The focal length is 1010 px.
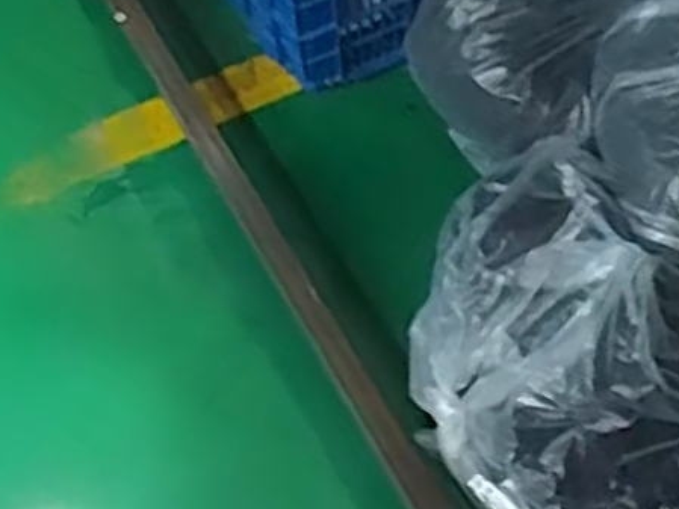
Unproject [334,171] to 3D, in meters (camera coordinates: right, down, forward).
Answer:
(-0.004, -0.103, 1.258)

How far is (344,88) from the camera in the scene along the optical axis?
4.091 feet

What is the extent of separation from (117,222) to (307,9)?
32.7 cm

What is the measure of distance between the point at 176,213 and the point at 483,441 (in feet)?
1.592

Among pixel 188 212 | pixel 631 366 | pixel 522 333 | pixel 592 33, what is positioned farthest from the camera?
pixel 188 212

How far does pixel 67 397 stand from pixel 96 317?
0.118m

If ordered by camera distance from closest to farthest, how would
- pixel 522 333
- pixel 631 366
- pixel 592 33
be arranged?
pixel 631 366, pixel 522 333, pixel 592 33

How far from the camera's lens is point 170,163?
3.888 feet

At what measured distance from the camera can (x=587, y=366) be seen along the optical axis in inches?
30.71

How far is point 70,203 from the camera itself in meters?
1.186

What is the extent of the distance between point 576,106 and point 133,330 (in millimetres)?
565

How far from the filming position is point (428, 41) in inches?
44.16

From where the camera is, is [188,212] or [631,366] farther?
[188,212]

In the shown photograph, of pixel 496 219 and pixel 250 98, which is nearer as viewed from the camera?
pixel 496 219

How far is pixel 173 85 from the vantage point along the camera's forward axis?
1.162 meters

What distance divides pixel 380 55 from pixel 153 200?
0.323 m

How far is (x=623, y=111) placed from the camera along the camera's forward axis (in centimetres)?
97.2

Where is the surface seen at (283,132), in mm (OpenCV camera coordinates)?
(-67, -151, 1255)

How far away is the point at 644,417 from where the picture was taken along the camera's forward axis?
75.9 cm

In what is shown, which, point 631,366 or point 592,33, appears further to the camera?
point 592,33

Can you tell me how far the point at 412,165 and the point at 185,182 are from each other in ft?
0.906

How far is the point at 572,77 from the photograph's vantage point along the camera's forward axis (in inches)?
40.43

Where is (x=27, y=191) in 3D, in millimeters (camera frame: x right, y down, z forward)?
(-356, -73, 1195)
